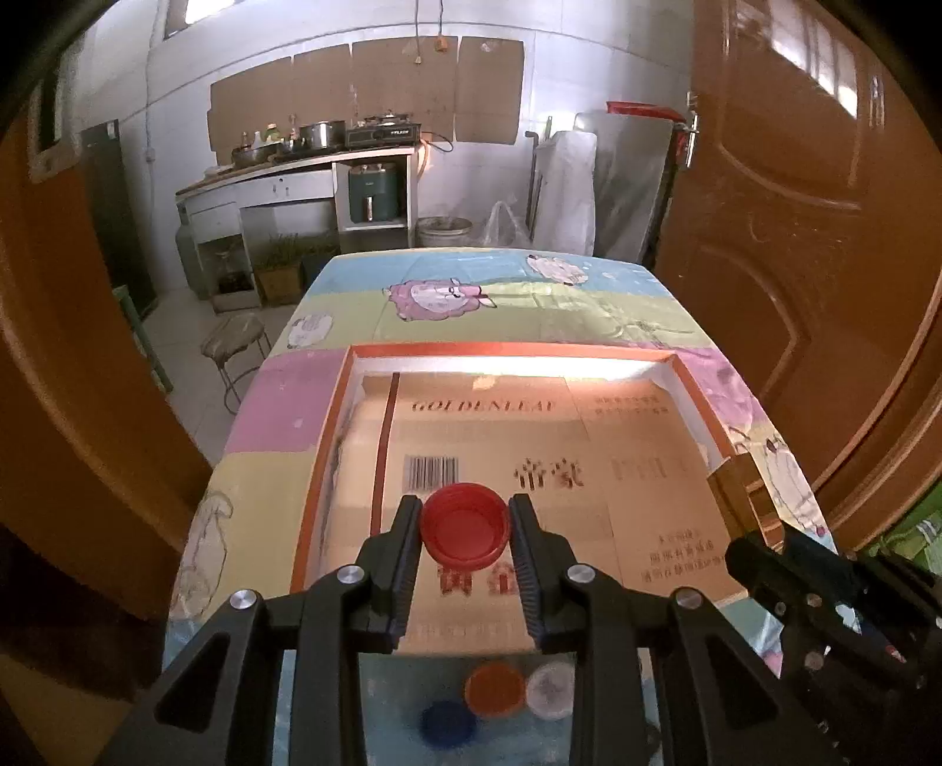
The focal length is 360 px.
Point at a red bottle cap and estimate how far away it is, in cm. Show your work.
Location: (465, 526)
Edges: (465, 482), (465, 573)
Span in the image = 573 - 482 = 91 px
Actual span ≈ 3.1 cm
Distance = focal length · actual span / span in the image = 360 · 3.1 / 91 = 12.3 cm
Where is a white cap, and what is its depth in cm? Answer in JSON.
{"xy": [551, 690], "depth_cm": 13.9}
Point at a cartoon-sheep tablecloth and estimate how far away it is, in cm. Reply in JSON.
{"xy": [530, 307], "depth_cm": 40.3}
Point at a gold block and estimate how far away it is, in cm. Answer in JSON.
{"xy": [748, 501], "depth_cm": 10.6}
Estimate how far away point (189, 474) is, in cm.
20.7
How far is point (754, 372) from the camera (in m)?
0.57
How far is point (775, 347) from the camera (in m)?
0.50
